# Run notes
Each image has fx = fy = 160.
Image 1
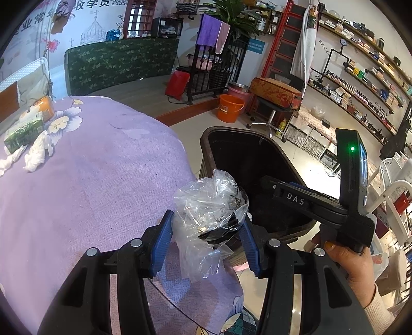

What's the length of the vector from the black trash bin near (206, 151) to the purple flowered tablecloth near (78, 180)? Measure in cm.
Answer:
23.0
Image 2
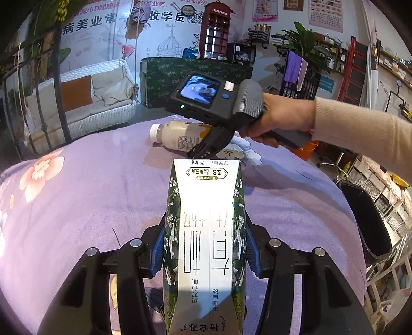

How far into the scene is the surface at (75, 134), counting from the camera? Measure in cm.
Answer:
92.8
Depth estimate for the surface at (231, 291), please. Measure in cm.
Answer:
6.6
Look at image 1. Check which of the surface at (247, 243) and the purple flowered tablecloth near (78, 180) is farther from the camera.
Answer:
purple flowered tablecloth near (78, 180)
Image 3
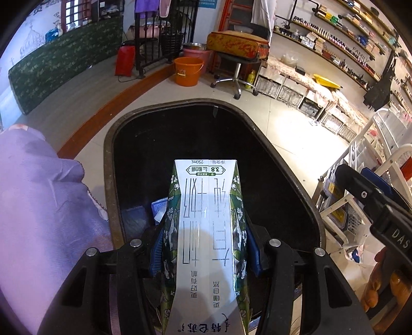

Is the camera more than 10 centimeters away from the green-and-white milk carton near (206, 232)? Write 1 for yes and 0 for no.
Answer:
0
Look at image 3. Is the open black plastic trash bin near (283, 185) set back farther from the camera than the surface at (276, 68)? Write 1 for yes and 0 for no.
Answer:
0
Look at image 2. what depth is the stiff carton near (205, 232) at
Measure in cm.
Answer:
8.2
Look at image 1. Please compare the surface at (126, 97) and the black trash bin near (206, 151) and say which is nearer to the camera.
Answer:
black trash bin near (206, 151)
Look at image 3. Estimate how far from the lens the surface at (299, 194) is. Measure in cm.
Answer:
17.5
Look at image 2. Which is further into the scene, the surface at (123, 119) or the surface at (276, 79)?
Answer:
surface at (276, 79)
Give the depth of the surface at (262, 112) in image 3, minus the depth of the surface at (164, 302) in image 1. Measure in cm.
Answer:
123.3
